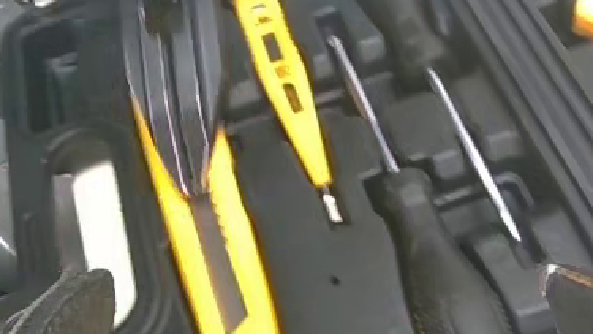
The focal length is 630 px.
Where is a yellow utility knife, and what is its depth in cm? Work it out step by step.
Location: (279, 64)
Opposite edges: (272, 105), (311, 90)
Span in the image = sqrt((311 - 272)**2 + (105 - 90)**2) = 42 px
Real span ~ 1.6 cm
Depth = focal length * real span / span in the image = 630 * 1.6 / 42 = 24.0 cm
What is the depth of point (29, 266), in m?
0.216
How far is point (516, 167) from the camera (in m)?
0.210
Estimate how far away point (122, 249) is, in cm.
23.7
